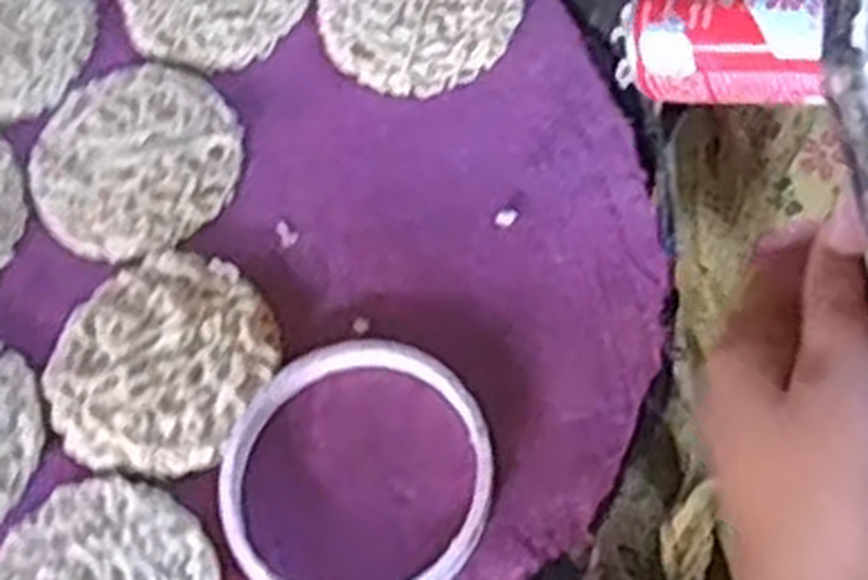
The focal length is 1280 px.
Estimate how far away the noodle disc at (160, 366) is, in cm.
44.0
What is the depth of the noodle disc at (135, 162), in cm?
48.4
